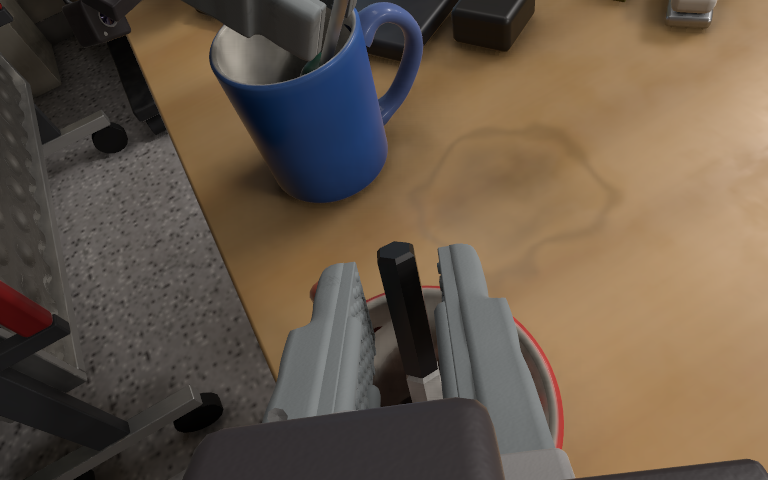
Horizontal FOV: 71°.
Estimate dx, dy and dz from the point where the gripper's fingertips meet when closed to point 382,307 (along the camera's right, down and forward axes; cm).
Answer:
(-0.7, 0.7, 2.2)

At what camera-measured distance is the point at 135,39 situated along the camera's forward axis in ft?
1.562

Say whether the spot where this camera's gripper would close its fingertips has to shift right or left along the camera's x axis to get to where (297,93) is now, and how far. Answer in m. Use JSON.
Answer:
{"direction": "left", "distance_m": 0.047}

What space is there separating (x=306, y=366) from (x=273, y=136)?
190 mm

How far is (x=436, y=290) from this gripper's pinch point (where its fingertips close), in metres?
0.021

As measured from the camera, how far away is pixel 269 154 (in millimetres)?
299

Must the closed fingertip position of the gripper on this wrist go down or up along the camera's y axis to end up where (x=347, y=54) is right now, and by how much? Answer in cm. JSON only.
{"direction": "up", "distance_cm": 10.5}

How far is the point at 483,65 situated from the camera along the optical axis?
37.3 centimetres

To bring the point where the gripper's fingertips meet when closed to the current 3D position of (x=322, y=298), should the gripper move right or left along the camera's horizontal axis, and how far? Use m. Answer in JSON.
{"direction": "left", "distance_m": 0.022}

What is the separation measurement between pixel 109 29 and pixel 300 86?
0.464ft

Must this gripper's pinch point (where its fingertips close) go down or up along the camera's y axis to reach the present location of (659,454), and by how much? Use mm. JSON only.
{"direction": "down", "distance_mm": 73}

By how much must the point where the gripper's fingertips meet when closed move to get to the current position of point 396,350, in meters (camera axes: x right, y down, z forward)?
(-0.001, 0.027, 0.050)

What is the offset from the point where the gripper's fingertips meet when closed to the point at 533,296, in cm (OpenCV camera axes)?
(7.0, 1.3, 11.4)

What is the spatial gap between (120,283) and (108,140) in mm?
468

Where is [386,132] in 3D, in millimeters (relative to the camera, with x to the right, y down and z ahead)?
(2, -71, 355)

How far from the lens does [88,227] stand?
1.394 metres

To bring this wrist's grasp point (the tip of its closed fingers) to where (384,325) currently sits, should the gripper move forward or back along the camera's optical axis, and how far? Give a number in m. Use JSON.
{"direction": "forward", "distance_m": 0.032}

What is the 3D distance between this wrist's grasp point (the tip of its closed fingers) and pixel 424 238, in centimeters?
14.7

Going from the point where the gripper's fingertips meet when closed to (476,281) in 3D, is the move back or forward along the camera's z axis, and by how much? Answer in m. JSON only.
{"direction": "back", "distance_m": 0.027}

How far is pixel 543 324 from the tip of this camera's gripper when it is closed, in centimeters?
13.0
